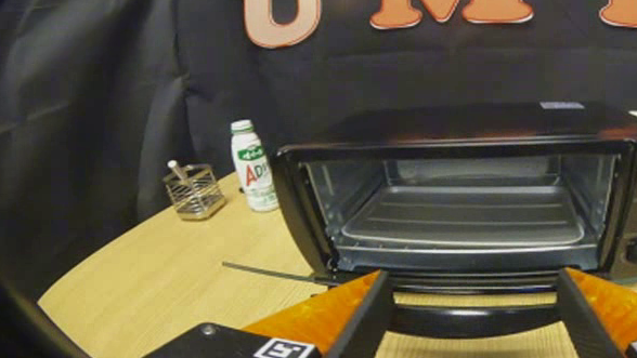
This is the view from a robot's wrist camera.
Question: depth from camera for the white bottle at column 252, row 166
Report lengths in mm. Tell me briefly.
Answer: Around 694 mm.

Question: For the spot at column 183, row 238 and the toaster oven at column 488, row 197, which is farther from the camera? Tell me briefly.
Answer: It would be the spot at column 183, row 238.

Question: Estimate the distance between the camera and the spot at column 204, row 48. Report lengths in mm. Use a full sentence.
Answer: The camera is 997 mm from the spot at column 204, row 48.

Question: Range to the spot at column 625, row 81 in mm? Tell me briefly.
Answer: Estimated at 514 mm.

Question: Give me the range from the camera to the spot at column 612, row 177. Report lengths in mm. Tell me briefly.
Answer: Close to 201 mm.

